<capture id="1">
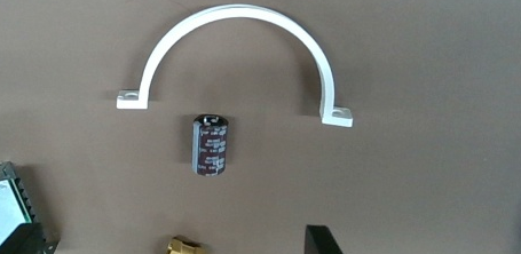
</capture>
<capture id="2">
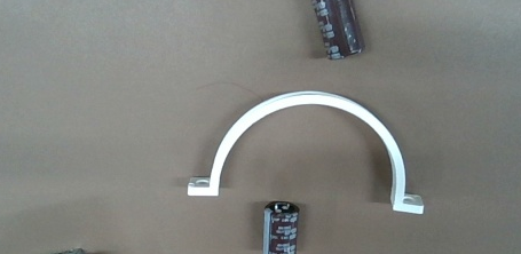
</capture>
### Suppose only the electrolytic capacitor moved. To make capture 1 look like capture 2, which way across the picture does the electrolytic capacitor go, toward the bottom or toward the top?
Toward the bottom.

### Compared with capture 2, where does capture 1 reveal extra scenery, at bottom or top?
Bottom.

